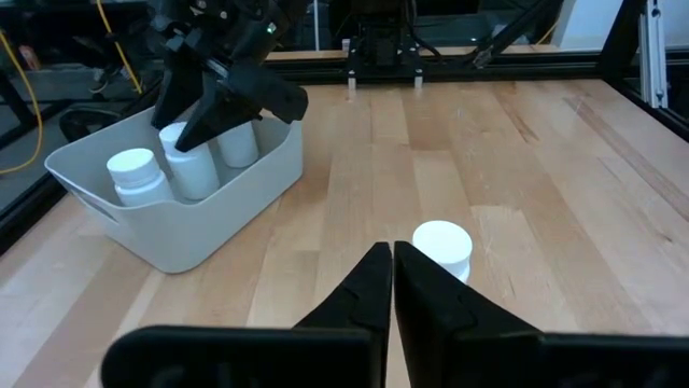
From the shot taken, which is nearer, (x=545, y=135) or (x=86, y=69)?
(x=545, y=135)

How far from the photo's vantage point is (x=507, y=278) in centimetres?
27.1

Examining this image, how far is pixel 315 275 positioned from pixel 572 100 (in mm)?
461

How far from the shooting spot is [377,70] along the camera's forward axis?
21.83 inches

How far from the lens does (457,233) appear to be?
0.215m

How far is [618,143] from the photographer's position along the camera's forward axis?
16.15 inches

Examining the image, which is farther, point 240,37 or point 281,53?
point 281,53

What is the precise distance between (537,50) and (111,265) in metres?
0.709

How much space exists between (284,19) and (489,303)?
1.018ft

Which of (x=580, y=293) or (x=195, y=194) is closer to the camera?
(x=580, y=293)

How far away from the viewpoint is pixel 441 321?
0.198 ft

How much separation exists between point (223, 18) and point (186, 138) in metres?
0.106

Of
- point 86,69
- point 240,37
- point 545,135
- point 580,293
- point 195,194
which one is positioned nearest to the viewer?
point 580,293

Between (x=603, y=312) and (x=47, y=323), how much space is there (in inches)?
15.87

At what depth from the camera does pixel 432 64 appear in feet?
1.862

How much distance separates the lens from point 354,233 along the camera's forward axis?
31.4 cm

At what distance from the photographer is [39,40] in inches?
80.70

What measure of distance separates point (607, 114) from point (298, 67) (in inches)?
18.33

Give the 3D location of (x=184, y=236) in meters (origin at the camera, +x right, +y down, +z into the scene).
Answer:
(-0.124, 0.029, 0.265)

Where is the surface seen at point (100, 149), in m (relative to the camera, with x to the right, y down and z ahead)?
(-0.226, -0.044, 0.316)

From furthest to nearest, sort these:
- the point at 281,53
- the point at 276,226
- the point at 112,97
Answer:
the point at 112,97
the point at 281,53
the point at 276,226

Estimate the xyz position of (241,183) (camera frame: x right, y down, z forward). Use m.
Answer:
(-0.090, -0.012, 0.296)

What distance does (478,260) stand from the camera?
28.6cm
